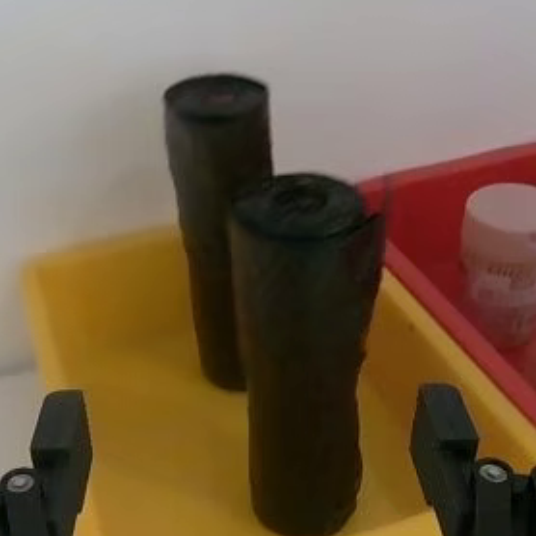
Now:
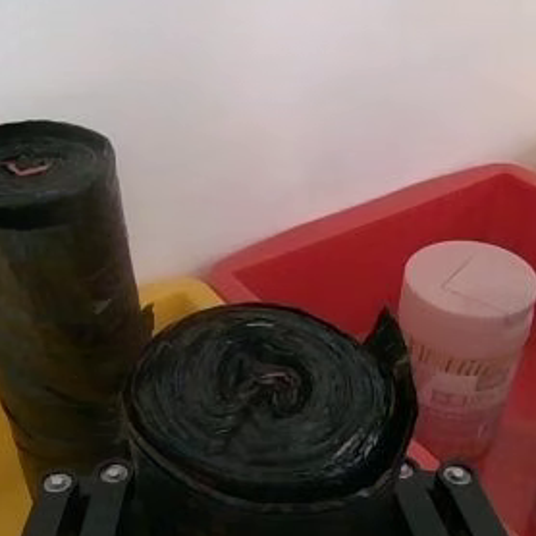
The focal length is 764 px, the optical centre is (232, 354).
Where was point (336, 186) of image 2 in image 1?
[435, 142]
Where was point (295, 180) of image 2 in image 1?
[404, 134]
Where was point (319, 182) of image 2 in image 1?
[422, 138]
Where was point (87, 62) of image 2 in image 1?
[263, 40]
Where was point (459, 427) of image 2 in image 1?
[499, 319]
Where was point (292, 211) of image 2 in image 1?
[399, 157]
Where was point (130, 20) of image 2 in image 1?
[294, 14]
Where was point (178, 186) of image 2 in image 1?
[316, 130]
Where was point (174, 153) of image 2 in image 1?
[316, 106]
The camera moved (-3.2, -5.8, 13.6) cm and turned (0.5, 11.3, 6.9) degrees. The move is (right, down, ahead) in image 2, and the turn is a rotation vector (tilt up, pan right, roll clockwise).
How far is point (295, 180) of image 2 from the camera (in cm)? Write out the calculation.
In image 1: (404, 134)
Lens distortion: small
Corrected for the turn = (404, 134) rotated by (-0.5, -11.3, -6.9) degrees = (224, 136)
Disparity in x = 224 - 295 = -71 px
Pixels from centre = 224 - 232 = -8 px
Depth = (focal length * move right - pixels from centre * move ahead) / disparity = (764 * (-3.2) - (-8) * 13.6) / (-71) = (-2444.8 - (-108.8)) / (-71) = -2336 / (-71) = 32.9 cm
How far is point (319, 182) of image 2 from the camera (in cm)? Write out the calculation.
In image 1: (422, 138)
Lens distortion: small
Corrected for the turn = (422, 138) rotated by (-0.5, -11.3, -6.9) degrees = (242, 139)
Disparity in x = 242 - 319 = -77 px
Pixels from centre = 242 - 232 = 10 px
Depth = (focal length * move right - pixels from centre * move ahead) / disparity = (764 * (-3.2) - 10 * 13.6) / (-77) = (-2444.8 - 136) / (-77) = -2580.8 / (-77) = 33.5 cm
